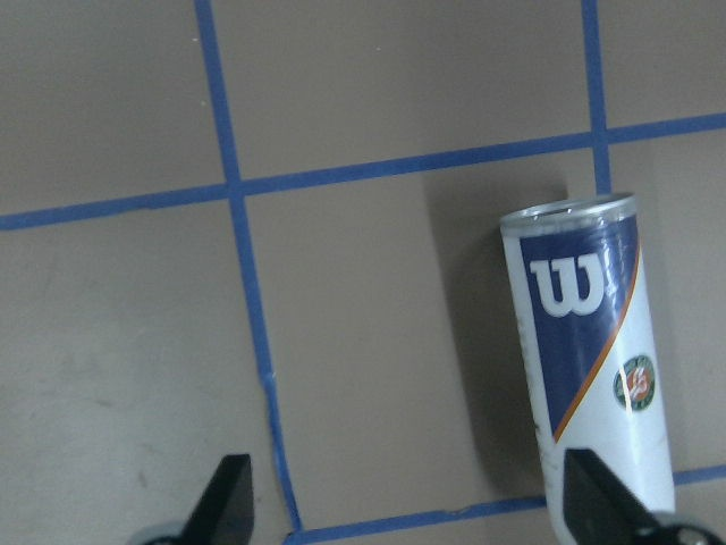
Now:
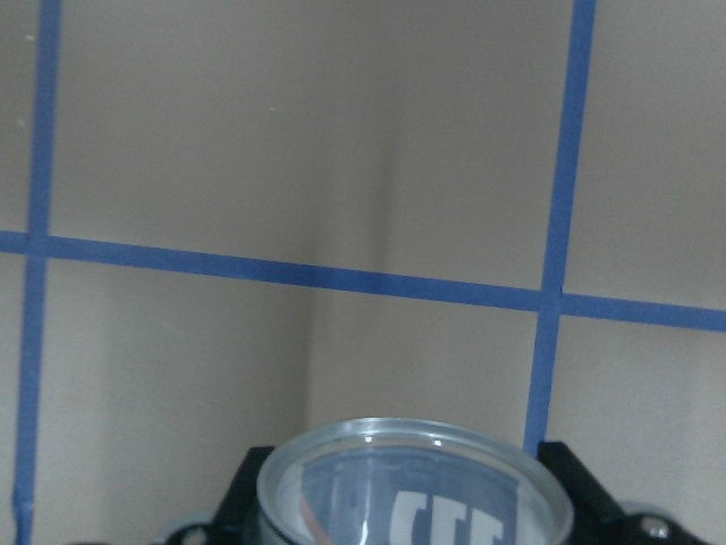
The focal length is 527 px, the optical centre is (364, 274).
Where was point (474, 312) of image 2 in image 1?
[549, 158]
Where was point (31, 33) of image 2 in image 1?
[189, 37]
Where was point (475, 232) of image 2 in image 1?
[537, 101]
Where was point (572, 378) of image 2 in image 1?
[624, 187]
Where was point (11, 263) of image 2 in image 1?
[221, 207]
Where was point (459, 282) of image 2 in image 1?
[534, 139]
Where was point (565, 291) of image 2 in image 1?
[609, 127]
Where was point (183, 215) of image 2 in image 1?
[331, 141]
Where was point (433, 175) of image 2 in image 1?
[499, 68]
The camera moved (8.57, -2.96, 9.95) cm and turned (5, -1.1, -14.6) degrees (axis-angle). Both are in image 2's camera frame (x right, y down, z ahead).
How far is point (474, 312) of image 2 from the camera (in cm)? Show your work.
Same point in image 1: (549, 158)
Lens distortion: small
Corrected for the turn = (549, 158) rotated by (-5, 1.1, 14.6) degrees = (576, 255)
Parallax in x = 576 - 474 = 102 px
Pixels from centre = 576 - 364 = 212 px
Depth = (focal length × move right - pixels from centre × move ahead) / parallax = (527 × 8.57 - 212 × 9.95) / 102 = (4516.39 - 2109.4) / 102 = 2406.99 / 102 = 23.6 cm
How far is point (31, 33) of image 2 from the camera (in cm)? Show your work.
Same point in image 1: (189, 37)
Lens distortion: small
Corrected for the turn = (189, 37) rotated by (-5, 1.1, 14.6) degrees = (263, 58)
Parallax in x = 263 - 31 = 232 px
Pixels from centre = 263 - 364 = -101 px
Depth = (focal length × move right - pixels from centre × move ahead) / parallax = (527 × 8.57 - (-101) × 9.95) / 232 = (4516.39 - (-1004.95)) / 232 = 5521.34 / 232 = 23.8 cm
